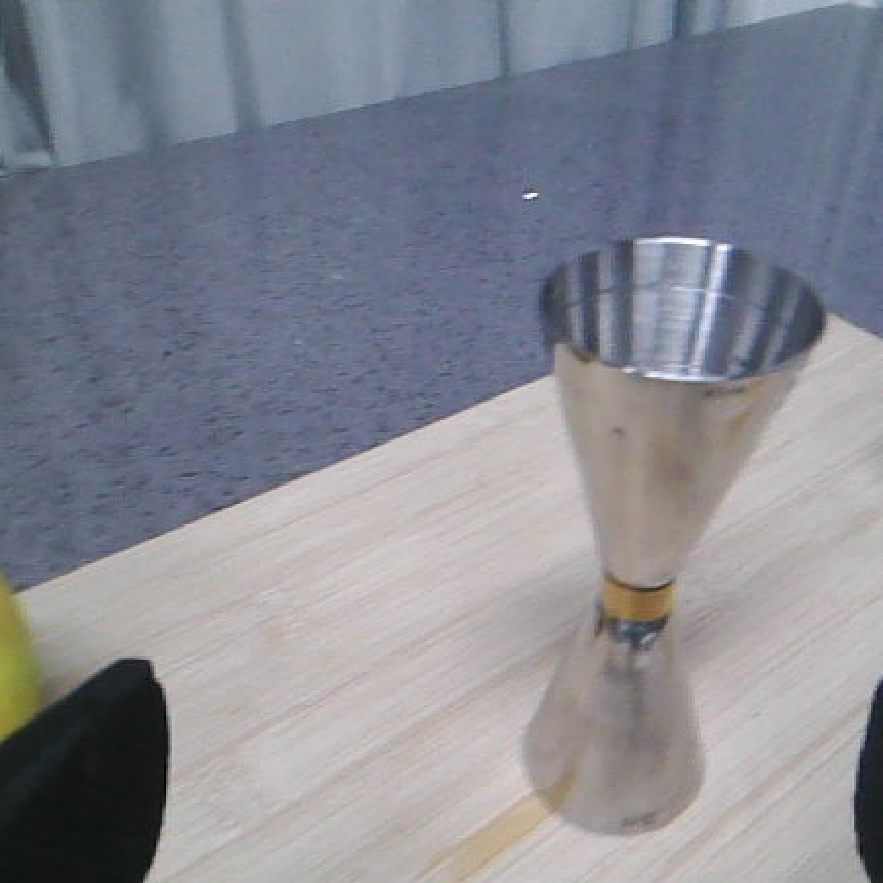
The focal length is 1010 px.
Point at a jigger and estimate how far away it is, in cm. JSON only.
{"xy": [679, 339], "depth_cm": 18.8}
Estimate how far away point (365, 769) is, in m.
0.225
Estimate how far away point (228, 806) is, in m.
0.215
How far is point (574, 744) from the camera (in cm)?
22.3
